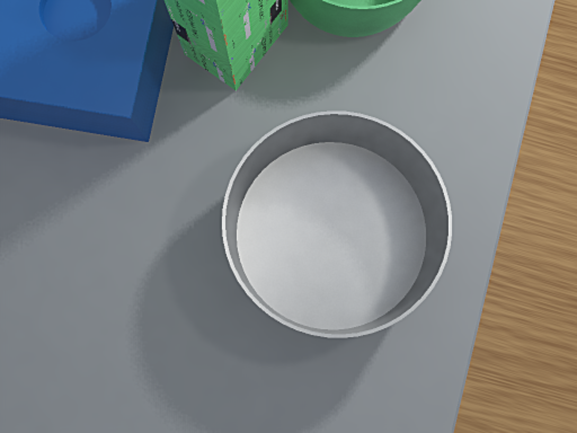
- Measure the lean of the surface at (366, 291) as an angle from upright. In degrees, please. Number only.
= 90
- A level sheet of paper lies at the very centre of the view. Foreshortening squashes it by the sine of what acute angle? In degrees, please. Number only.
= 80
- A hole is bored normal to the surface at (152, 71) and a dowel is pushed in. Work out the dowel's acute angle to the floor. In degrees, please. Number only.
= 0
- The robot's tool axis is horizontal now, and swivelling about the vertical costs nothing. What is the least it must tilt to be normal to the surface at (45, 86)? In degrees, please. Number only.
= 90
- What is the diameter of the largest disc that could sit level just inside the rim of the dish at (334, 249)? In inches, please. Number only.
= 4.7
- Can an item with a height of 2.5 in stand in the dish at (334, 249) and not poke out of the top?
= no
